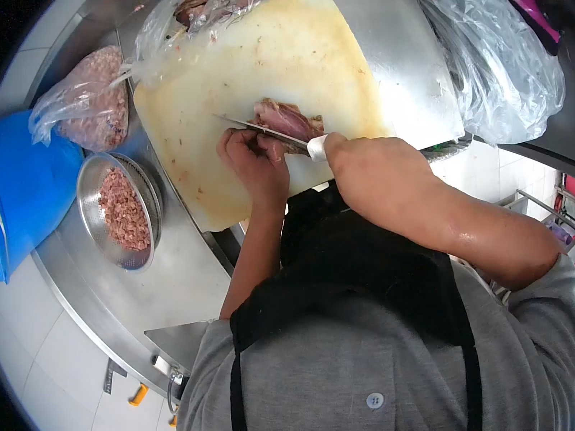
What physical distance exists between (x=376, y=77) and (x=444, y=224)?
11.31 inches

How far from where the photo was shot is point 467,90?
0.260m

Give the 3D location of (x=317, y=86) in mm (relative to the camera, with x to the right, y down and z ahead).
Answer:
(41, -200, 297)

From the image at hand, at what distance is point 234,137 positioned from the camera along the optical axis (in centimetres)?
27.7

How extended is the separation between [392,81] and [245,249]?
1.244ft

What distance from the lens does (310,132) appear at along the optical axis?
0.313 meters

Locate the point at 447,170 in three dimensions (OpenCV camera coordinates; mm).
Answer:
(1019, -309, 1135)

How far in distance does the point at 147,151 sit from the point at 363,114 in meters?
0.418

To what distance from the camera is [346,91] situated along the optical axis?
0.970 ft

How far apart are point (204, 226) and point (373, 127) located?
1.163 feet

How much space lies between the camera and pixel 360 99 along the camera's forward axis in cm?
30.0

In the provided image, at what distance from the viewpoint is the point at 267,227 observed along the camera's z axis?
32.5 centimetres

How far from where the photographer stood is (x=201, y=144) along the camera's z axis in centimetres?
33.7

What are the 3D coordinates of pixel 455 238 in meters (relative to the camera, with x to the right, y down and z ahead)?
(0.137, 0.018, 0.143)

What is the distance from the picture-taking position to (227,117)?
326 mm

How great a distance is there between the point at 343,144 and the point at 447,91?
0.326 m

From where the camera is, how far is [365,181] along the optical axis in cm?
17.6
